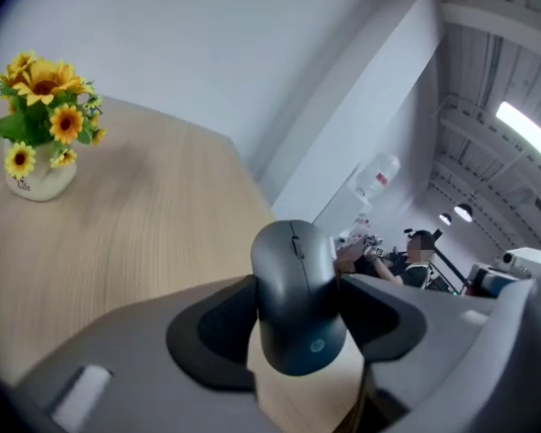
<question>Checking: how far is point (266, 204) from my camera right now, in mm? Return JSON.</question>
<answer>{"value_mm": 428}</answer>
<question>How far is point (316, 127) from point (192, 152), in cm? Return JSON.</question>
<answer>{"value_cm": 62.5}</answer>
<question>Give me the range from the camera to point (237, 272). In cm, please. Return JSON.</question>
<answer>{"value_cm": 22.6}</answer>
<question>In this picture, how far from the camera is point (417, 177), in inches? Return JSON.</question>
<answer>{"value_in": 92.5}</answer>
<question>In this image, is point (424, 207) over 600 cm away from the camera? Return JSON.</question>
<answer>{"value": false}</answer>
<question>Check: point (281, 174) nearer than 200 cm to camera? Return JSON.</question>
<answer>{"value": true}</answer>
